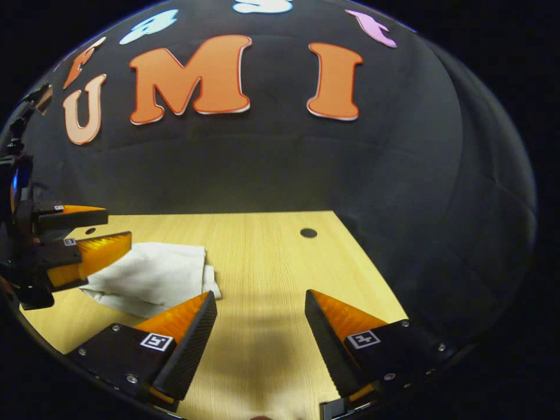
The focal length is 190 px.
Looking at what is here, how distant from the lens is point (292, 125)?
0.478m

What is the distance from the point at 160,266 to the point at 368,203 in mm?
713

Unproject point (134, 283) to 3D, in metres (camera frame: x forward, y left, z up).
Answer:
(0.280, 0.306, -0.181)

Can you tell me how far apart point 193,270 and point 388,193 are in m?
0.696

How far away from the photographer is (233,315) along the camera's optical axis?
295 millimetres

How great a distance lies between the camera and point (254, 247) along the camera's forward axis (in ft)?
1.615

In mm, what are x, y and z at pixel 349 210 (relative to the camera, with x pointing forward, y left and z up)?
(688, -271, 0)

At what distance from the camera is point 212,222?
1.972 feet

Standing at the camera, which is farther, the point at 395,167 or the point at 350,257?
the point at 395,167

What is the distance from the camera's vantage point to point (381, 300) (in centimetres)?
32.0

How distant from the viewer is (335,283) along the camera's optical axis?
378 millimetres

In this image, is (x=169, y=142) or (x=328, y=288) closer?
(x=328, y=288)

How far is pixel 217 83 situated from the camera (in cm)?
37.0

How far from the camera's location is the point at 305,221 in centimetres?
61.8

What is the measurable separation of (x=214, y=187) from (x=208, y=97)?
329mm

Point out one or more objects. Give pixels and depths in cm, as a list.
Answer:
- table [261, 256]: 45.7 cm

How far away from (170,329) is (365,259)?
1.565ft

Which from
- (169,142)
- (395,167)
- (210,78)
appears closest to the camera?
(210,78)
